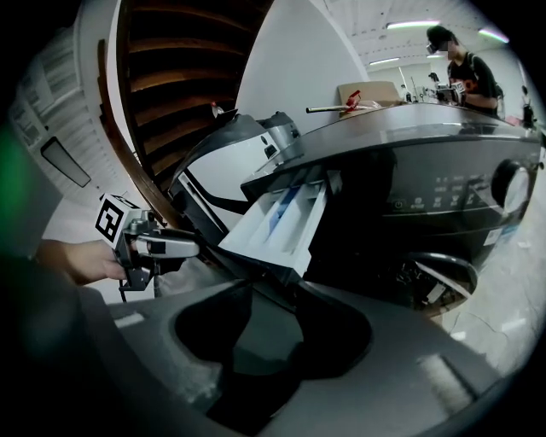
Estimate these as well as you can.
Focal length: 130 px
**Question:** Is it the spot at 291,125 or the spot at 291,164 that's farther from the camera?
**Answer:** The spot at 291,125

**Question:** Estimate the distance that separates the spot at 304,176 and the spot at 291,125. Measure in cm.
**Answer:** Around 124.4 centimeters

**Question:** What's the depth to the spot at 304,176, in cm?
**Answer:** Around 17.2 centimeters

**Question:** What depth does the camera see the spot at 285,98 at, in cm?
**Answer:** Around 113.1 centimeters

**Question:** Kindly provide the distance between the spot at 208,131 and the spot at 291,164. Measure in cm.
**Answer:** Around 187.7 centimeters

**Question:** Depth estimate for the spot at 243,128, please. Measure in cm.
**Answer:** Around 49.9 centimeters

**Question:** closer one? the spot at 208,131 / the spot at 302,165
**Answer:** The spot at 302,165

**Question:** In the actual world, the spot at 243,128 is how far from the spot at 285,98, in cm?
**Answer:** Around 116.2 centimeters

